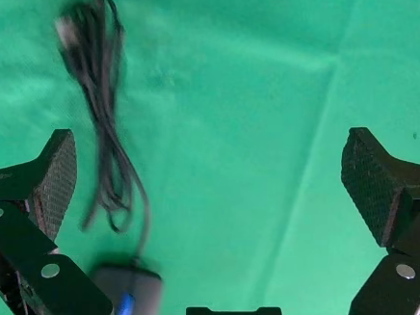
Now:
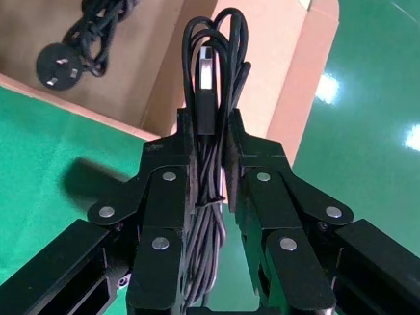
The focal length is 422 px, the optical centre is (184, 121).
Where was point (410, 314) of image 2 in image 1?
on the gripper
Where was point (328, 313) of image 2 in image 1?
on the gripper
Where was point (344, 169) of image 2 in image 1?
out of view
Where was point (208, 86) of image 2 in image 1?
moved
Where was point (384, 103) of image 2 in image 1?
out of view
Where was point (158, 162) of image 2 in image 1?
on the gripper
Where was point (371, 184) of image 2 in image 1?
out of view
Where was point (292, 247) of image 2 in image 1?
on the gripper
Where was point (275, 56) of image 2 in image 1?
out of view
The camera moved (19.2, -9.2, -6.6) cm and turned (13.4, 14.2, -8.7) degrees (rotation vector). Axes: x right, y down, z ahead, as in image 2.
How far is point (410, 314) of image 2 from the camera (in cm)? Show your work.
Same point in image 1: it moves with the camera, so can't triangulate
Depth by eye ≈ 7.8 cm
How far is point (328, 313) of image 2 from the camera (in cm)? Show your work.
Same point in image 1: it moves with the camera, so can't triangulate
Depth by eye ≈ 7.2 cm
